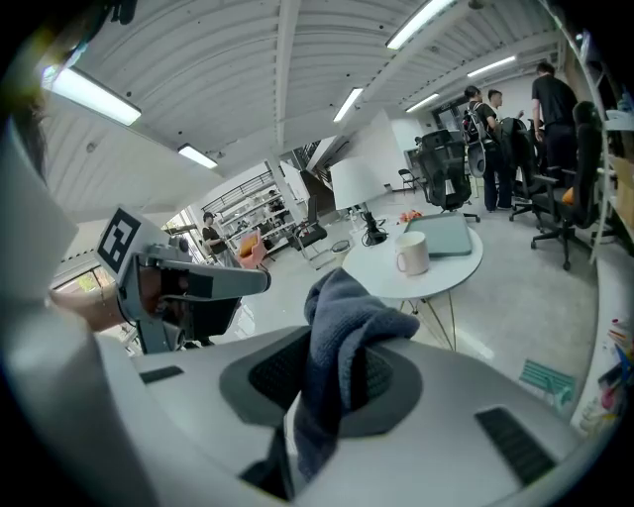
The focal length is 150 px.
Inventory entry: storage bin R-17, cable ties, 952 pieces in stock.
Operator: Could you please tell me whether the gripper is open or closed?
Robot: The gripper appears to be closed on a piece of fabric.
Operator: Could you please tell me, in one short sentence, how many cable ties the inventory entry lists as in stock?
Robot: The entry lists 952 cable ties in stock.
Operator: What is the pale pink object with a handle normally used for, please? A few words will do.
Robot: Holding drinks
Operator: In this picture, how far from the camera is point 443,307? Measure in feet. Round it. Digits only.
Robot: 3
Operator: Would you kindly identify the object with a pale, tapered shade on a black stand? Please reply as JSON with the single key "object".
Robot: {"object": "table lamp"}
